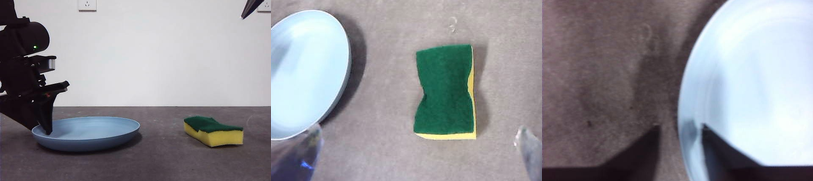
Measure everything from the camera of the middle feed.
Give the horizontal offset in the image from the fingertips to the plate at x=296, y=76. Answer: From here, 19.0 centimeters left.
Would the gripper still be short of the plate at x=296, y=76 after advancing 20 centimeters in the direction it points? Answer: yes
